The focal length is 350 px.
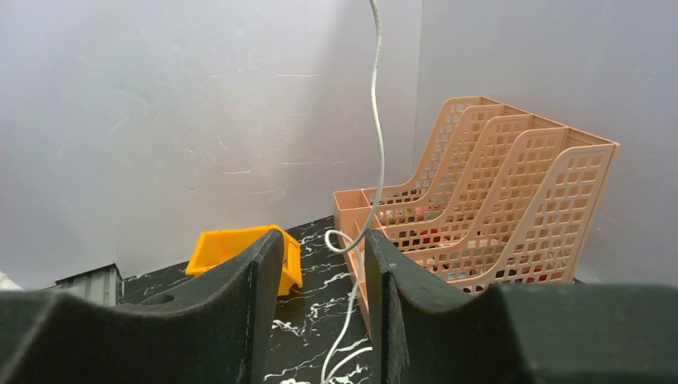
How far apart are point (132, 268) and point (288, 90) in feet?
1.568

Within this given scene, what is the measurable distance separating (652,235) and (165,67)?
2.724 feet

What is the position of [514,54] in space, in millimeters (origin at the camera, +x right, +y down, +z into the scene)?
(329, -264, 646)

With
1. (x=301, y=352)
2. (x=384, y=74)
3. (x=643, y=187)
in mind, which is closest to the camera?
(x=301, y=352)

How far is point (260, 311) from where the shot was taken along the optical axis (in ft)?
0.342

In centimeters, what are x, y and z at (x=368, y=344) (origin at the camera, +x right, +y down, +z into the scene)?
(4.1, 21.5, 50.1)

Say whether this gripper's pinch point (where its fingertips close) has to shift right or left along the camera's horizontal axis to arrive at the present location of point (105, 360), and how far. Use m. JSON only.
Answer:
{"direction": "left", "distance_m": 0.020}

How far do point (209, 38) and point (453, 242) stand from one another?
1.900ft

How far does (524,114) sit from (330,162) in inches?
16.64

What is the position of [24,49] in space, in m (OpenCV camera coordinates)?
(-0.456, -0.211, 0.496)

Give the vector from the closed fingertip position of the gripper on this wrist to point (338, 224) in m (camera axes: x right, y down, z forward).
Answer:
(0.006, 0.041, 0.559)

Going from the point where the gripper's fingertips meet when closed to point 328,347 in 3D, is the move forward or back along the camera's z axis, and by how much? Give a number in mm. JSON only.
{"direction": "forward", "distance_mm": 348}

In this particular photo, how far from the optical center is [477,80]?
0.725m

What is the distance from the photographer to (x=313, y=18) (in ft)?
2.231

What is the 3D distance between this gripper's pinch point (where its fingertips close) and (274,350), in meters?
0.410

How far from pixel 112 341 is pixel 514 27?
76.1cm

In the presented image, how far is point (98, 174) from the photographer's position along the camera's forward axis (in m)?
0.601

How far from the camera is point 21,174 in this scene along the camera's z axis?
54.8 cm

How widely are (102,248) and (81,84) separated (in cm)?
29.9

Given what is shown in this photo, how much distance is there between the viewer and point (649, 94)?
49.2 centimetres

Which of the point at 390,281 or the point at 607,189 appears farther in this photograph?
the point at 607,189

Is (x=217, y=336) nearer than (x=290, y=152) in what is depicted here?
Yes

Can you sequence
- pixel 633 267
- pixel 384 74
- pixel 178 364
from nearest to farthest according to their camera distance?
pixel 178 364, pixel 633 267, pixel 384 74

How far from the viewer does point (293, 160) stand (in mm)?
779

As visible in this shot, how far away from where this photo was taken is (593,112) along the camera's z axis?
0.557 meters

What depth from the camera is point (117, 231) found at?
2.139 feet

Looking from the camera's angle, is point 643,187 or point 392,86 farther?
point 392,86
